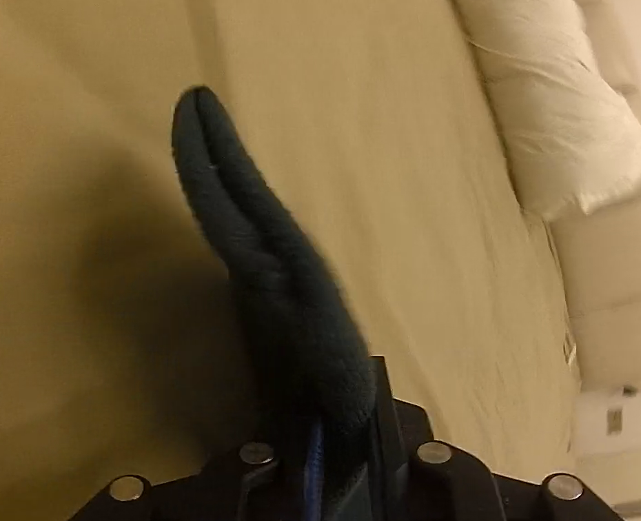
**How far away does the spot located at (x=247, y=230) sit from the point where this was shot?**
96 millimetres

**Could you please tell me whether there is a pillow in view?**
Yes, there is

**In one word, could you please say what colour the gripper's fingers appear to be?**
Black

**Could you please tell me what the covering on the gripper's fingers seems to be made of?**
Soft fabric

